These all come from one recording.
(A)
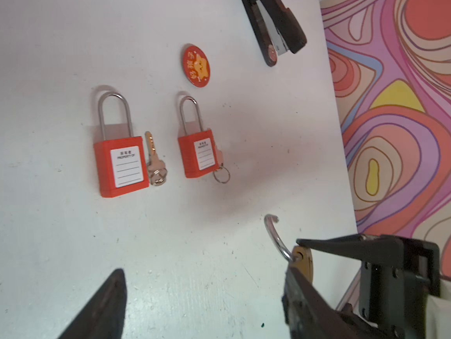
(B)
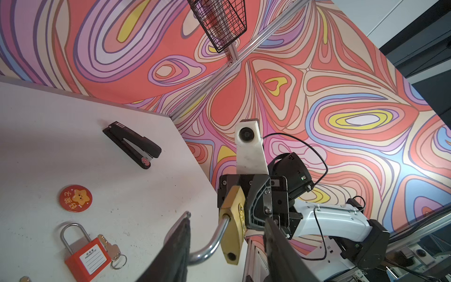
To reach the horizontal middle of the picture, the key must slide right.
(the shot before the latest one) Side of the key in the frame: left.
